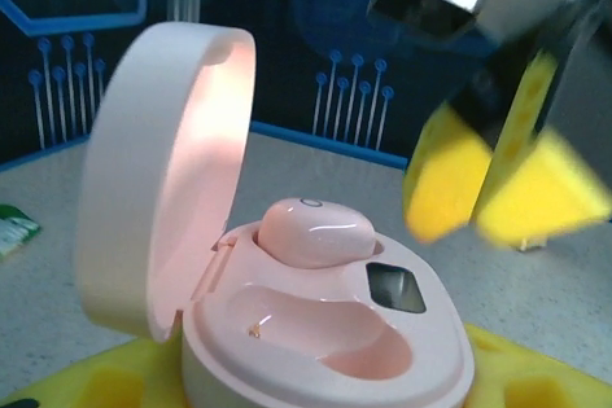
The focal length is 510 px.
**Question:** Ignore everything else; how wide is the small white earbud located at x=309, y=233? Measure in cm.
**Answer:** 1.1 centimetres

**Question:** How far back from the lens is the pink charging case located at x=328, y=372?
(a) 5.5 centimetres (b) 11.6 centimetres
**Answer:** a

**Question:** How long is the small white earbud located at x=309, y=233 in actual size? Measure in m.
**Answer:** 0.020 metres

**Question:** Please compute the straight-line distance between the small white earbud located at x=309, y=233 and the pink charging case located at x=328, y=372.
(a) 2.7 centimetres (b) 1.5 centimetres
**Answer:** a

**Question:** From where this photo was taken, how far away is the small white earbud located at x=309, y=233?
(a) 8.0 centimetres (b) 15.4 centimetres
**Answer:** a

